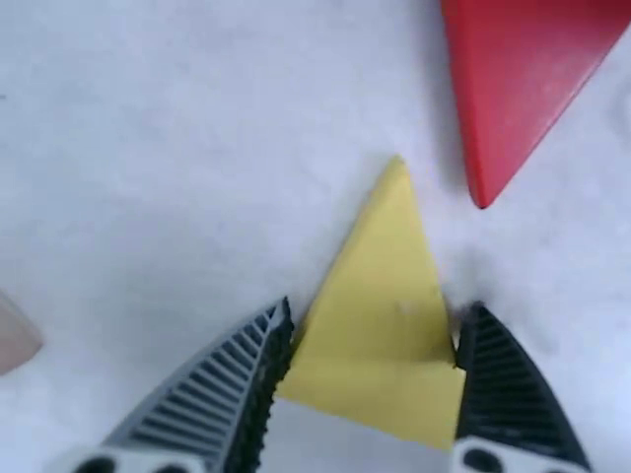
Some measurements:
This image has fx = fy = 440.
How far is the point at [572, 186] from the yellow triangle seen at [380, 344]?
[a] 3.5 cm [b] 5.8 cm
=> b
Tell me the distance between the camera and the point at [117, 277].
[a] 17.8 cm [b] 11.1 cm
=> b
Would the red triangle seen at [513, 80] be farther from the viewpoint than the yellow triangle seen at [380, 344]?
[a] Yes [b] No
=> b
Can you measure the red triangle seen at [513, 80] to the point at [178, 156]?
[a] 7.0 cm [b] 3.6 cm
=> a
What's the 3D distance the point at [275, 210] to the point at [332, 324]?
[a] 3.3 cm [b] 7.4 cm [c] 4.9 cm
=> a
